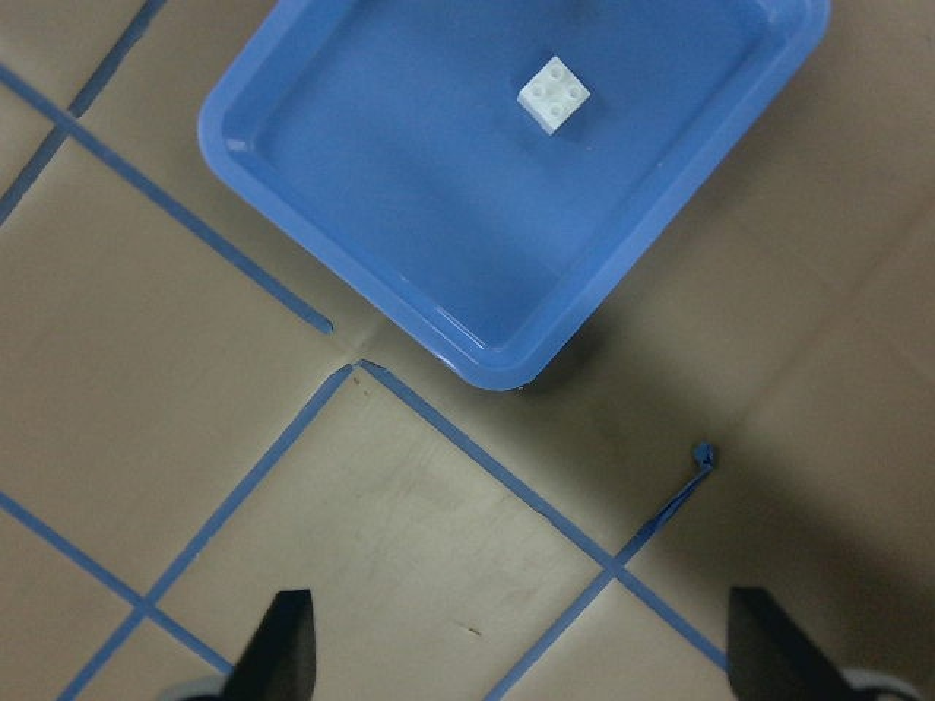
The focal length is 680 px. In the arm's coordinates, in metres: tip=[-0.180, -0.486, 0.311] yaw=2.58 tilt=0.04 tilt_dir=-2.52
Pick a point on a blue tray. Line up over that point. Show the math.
Blue tray: at (365, 120)
Going straight down, the gripper lands at: (485, 402)
Offset right in the picture ~ -0.076 m
Offset up in the picture ~ 0.193 m
Picture right, in the arm's axes = (cos(yaw), sin(yaw)) = (cos(2.58), sin(2.58)) = (-0.846, 0.533)
Picture up, in the arm's axes = (-sin(yaw), cos(yaw)) = (-0.533, -0.846)
Move = offset right * picture right + offset up * picture up = -0.076 * (-0.846, 0.533) + 0.193 * (-0.533, -0.846) = (-0.039, -0.204) m
New position = tip + move = (-0.180, -0.486) + (-0.039, -0.204) = (-0.219, -0.690) m
Distance to move = sqrt((-0.039)**2 + (-0.204)**2) = 0.208 m
Lined up already (within 0.02 m)? 0.208 >= 0.02, so no
